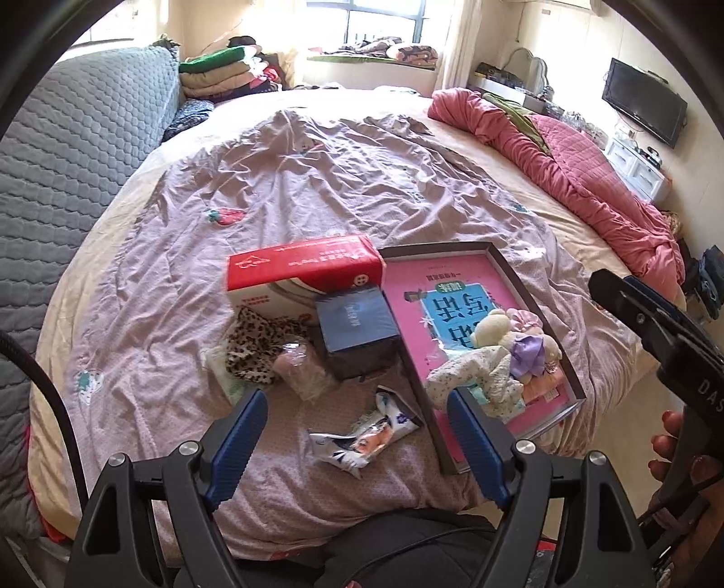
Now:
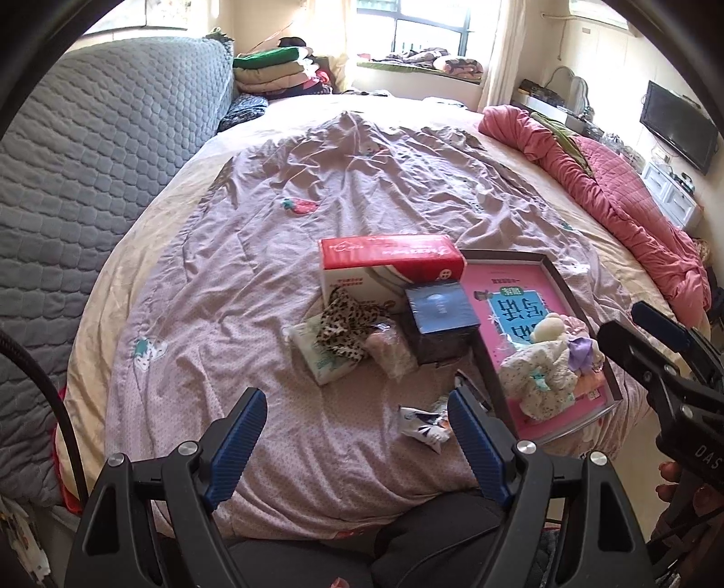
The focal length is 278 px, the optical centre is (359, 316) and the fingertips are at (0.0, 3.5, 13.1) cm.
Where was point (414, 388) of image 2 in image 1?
[334, 407]
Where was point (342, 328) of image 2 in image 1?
[249, 351]
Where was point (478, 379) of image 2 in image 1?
[408, 393]
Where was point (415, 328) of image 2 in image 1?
[324, 346]
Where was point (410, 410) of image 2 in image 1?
[321, 435]
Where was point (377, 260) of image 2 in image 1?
[282, 274]
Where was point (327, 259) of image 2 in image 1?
[230, 279]
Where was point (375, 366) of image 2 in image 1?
[288, 388]
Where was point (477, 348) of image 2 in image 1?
[404, 358]
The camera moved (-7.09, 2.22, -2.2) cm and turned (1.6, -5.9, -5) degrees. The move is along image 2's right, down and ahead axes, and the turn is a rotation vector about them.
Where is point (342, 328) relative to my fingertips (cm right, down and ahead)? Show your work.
Match in image 1: (249, 351)
Lens distortion: too large to triangulate
Depth ≈ 30.2 cm
Right of the camera = (x − centre x) × depth / focal length = (342 − 359) × 30.2 / 278 = -1.8 cm
Down from the camera = (y − centre y) × depth / focal length = (328 − 316) × 30.2 / 278 = 1.3 cm
Offset = (right, down, depth) − fingertips = (-1.8, 1.3, 30.2) − (0.0, 3.5, 13.1) = (-1.8, -2.2, 17.1) cm
Is that point where the fingertips would close? no
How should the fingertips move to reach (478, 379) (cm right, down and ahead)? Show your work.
Match in image 1: (408, 393)
Lens distortion: too large to triangulate
Depth ≈ 31.9 cm
Right of the camera ≈ 15.0 cm
Down from the camera ≈ 7.9 cm
Offset = (right, down, depth) − fingertips = (15.0, 7.9, 31.9) − (0.0, 3.5, 13.1) = (15.0, 4.4, 18.8) cm
Is that point where the fingertips would close? no
